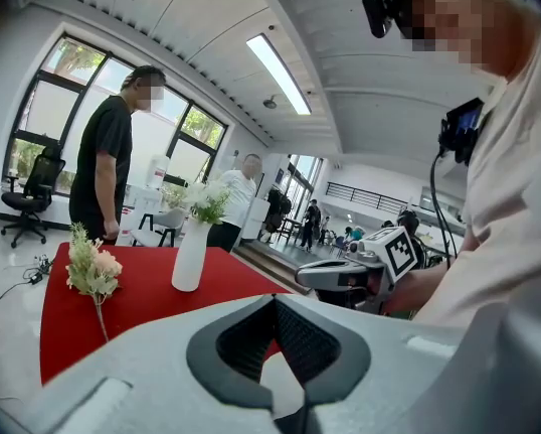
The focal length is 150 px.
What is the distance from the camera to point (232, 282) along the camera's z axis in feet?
1.958

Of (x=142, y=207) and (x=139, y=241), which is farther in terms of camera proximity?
(x=142, y=207)

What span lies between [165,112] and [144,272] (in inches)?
117.24

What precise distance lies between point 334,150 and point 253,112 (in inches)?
72.12

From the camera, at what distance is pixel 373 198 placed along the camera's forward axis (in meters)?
4.677

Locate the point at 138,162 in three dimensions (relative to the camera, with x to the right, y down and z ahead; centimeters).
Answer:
(-224.5, -92.9, 205.1)

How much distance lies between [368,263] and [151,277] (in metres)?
0.600

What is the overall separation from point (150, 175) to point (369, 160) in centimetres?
372.7

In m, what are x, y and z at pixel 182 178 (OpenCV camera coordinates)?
(-1.768, -0.772, 2.795)

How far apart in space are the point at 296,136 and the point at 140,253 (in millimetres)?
3587

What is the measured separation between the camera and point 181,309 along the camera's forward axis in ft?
1.143

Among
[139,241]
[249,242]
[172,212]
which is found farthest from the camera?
[249,242]

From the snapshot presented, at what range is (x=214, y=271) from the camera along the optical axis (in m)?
0.631

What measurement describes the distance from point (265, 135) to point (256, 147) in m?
0.404

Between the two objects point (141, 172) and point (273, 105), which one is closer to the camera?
point (273, 105)

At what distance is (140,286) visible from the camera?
13.83 inches

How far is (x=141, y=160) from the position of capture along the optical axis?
2.082 metres

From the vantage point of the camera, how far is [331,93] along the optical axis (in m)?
1.639

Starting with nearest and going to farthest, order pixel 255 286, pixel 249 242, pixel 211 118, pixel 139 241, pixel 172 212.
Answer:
pixel 255 286, pixel 139 241, pixel 172 212, pixel 211 118, pixel 249 242

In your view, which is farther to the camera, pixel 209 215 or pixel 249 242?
pixel 249 242

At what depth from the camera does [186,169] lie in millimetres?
2801

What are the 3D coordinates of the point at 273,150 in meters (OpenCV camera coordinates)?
(0.060, -1.746, 3.819)

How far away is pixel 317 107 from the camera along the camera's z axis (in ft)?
6.802
